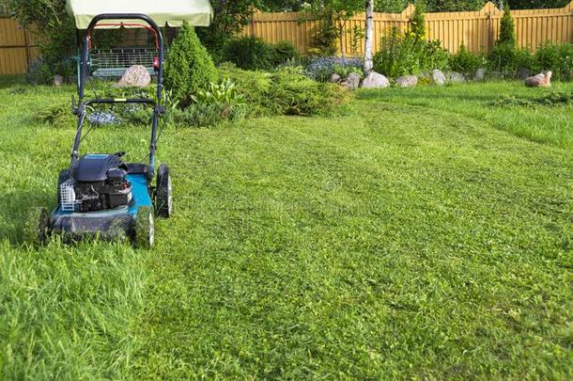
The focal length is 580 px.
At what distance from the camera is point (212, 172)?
6.21 meters

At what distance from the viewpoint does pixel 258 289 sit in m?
3.39

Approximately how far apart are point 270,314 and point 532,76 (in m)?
14.5

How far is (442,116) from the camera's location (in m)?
9.71

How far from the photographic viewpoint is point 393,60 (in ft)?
52.8

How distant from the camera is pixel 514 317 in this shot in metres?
2.96

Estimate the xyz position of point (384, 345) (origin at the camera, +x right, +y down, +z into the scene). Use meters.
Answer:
(0.47, 0.75, 2.78)

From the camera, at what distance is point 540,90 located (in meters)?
12.6

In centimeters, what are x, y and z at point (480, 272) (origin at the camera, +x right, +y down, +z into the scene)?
(118, 50, 351)

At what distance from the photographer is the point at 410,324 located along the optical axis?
9.64ft

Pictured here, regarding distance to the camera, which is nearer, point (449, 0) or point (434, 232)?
point (434, 232)

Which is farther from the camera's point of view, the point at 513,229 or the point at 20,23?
the point at 20,23

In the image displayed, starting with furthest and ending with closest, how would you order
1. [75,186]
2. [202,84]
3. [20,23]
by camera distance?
1. [20,23]
2. [202,84]
3. [75,186]

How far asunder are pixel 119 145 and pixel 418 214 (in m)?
4.07

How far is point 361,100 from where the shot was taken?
1218 cm

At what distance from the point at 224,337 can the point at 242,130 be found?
6.13 metres

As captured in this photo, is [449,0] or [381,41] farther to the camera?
[449,0]

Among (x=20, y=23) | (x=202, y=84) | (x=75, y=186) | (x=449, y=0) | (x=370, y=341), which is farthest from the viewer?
(x=449, y=0)

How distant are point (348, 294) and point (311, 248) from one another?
2.42 ft

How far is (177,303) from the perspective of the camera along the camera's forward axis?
10.6 ft

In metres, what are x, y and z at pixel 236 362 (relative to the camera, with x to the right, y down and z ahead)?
(-0.23, 0.79, 2.67)

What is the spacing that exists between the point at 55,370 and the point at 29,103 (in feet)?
36.1

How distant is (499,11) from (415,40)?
4274 mm
